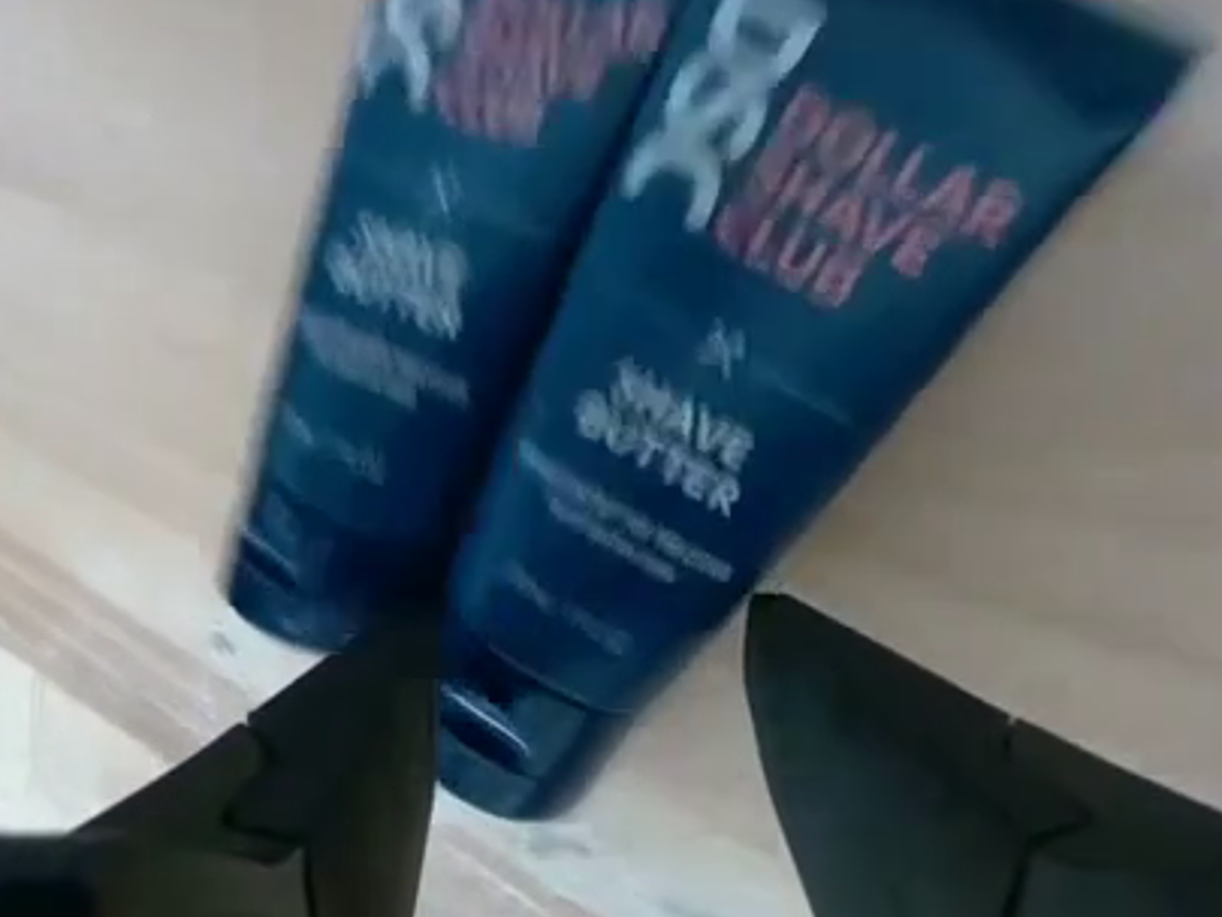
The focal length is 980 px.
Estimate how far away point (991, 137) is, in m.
0.07
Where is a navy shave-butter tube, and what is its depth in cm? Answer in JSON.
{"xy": [900, 101], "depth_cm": 7.3}
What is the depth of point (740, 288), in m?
0.08
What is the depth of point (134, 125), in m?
0.15
